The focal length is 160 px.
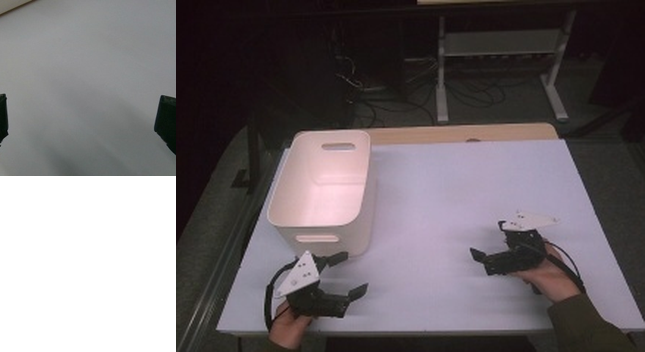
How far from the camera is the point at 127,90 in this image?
17.2cm

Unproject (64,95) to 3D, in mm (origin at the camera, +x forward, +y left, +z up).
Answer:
(165, 24, -8)

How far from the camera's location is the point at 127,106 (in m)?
0.16

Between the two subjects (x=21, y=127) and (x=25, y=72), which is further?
(x=25, y=72)

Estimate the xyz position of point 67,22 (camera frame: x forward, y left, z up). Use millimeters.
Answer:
(257, 34, 107)

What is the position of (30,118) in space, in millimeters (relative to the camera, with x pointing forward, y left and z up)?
(147, 55, -29)

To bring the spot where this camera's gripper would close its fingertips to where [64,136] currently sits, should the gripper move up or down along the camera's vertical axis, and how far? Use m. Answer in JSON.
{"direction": "down", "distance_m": 0.036}

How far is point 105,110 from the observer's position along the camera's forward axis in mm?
156

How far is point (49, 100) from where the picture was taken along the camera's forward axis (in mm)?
160

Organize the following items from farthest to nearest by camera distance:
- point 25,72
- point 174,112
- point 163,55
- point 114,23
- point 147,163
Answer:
point 114,23
point 163,55
point 25,72
point 147,163
point 174,112

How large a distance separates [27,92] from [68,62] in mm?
64

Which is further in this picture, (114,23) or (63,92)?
(114,23)

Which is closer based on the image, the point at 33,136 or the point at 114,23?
the point at 33,136

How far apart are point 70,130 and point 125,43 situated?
142 mm

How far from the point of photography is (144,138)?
14.1cm

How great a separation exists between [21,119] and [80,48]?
0.12m

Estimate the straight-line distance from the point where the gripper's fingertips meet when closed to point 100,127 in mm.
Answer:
47

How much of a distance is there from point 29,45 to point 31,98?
0.303 ft

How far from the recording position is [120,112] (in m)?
0.15

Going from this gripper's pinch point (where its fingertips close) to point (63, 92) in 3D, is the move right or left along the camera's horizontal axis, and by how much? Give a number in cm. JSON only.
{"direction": "left", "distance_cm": 1.9}

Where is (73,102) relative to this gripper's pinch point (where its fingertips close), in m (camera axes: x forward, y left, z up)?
(0.048, 0.007, -0.008)

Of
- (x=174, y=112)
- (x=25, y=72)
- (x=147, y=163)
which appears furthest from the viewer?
(x=25, y=72)

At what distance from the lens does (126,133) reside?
142 mm

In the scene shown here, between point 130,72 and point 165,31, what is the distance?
0.10 m

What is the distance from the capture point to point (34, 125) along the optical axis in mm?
143

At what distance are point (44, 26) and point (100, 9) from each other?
0.345 feet

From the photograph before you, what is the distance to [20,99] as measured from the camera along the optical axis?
0.16m
